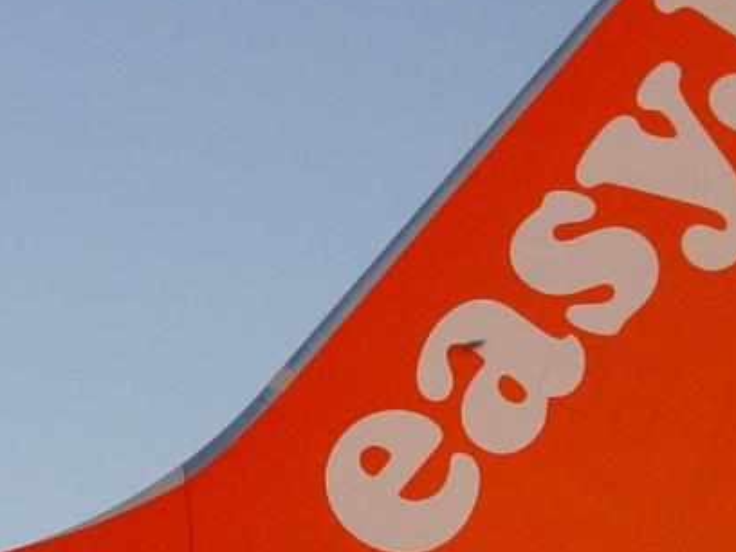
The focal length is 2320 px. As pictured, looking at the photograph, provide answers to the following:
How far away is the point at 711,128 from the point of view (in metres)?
10.7

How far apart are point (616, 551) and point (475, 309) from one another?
1231 mm

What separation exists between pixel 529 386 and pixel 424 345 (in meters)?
0.49

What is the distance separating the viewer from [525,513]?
32.9ft

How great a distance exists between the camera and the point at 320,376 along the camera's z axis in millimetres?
10166

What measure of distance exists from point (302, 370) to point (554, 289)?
1193 millimetres

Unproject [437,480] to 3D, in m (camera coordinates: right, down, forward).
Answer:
(0.30, 0.88, 10.00)

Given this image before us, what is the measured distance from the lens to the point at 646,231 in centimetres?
1053

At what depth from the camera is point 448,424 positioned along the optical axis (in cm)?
1009

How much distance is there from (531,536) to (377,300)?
1254 millimetres

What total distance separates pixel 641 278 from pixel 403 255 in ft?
3.51

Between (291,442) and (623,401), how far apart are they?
1.48 metres

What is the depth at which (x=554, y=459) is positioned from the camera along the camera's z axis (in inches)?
398

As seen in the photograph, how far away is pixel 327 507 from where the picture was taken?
991 cm

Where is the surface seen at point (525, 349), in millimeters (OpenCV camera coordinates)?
(693, 322, 10241)

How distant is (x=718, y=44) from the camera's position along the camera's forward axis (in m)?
10.9

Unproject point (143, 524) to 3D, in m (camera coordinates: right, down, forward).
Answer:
(-0.96, 1.06, 9.86)

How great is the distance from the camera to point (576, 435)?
10172 millimetres
